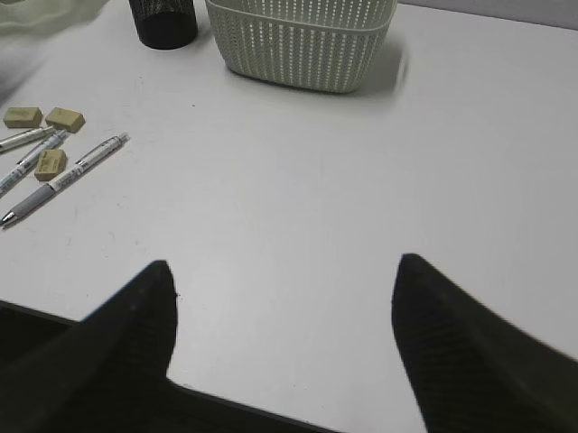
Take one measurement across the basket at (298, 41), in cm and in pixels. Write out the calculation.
Real span ~ 18.0 cm
Edges: (218, 46), (377, 46)
Apparent span = 377 - 218 = 159 px
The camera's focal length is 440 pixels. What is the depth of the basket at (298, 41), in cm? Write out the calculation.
Depth = focal length * real span / apparent span = 440 * 18.0 / 159 = 49.8 cm
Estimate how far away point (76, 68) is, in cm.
53.8
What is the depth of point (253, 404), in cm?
30.9
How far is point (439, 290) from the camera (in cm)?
9.7
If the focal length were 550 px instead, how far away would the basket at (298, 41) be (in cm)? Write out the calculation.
Depth = focal length * real span / apparent span = 550 * 18.0 / 159 = 62.3 cm
